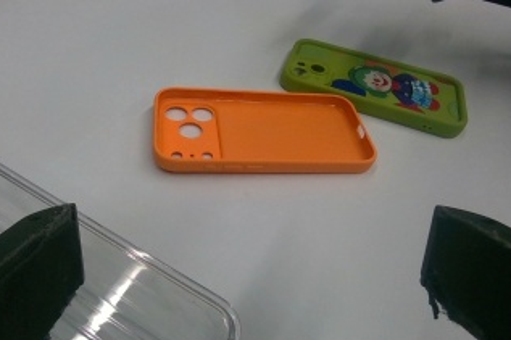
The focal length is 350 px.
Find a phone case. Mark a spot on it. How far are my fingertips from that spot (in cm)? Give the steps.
Where the fingertips would meet: pixel (252, 213), depth ≈ 11.2 cm
Phone case: pixel (397, 92), depth ≈ 28.6 cm
Ahead = object depth - fingertip depth = 28.6 - 11.2 = 17.4 cm
Right of the fingertips ≈ 13.6 cm
Down from the fingertips ≈ -8.9 cm
Distance = sqrt(ahead^2 + right^2 + down^2) = sqrt(17.4^2 + 13.6^2 + (-8.9)^2) = 23.8 cm
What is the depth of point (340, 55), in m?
0.314
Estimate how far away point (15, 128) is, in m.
0.236
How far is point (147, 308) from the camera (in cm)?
16.8
